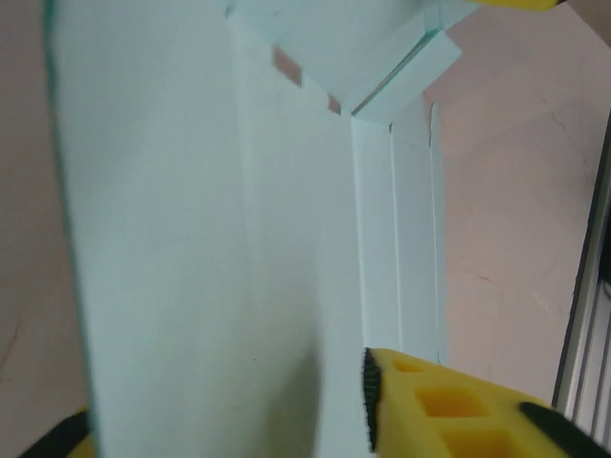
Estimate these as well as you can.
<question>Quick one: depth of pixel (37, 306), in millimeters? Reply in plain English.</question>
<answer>The camera is separated from pixel (37, 306) by 215 millimeters.</answer>
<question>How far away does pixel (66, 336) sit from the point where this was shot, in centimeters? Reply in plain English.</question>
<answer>The camera sees pixel (66, 336) at a depth of 21.8 centimeters.</answer>
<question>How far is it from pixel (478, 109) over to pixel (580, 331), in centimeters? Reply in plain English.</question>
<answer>The actual distance between pixel (478, 109) and pixel (580, 331) is close to 25.9 centimeters.</answer>
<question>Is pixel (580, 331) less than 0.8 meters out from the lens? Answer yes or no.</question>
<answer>yes</answer>
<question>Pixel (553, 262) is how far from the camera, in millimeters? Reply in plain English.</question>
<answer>Measured from the camera, pixel (553, 262) is 398 millimeters away.</answer>
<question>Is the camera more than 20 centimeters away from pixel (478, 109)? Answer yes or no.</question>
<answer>yes</answer>
